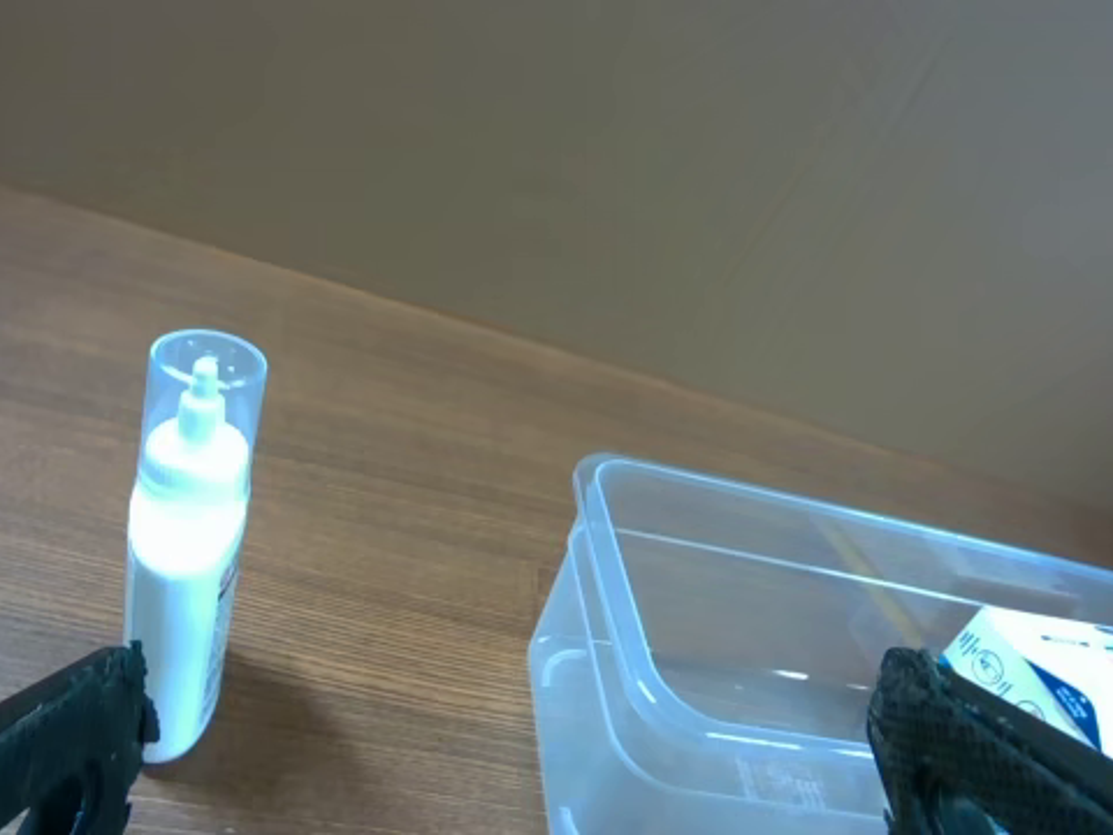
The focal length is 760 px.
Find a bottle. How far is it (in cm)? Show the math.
Pixel: (205, 374)
Endpoints: (127, 539), (235, 554)
Span in the image = √((235 - 127)² + (554 - 539)²) = 109 px
Actual span ≈ 2.8 cm
Depth = focal length × actual span / span in the image = 760 × 2.8 / 109 = 19.5 cm
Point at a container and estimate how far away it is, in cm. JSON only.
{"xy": [736, 594], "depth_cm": 34.6}
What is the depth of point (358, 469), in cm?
40.4
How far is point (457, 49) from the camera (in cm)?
50.5
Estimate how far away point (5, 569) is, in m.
0.28
